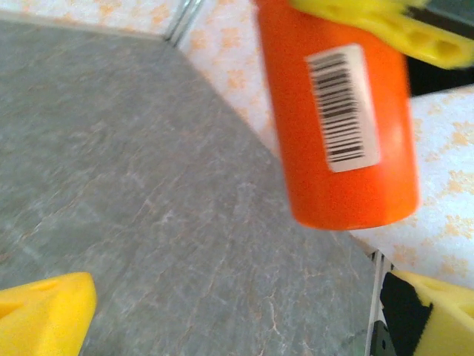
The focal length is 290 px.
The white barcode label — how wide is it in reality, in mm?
Roughly 17 millimetres.

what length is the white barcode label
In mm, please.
Best guess, 39 millimetres.

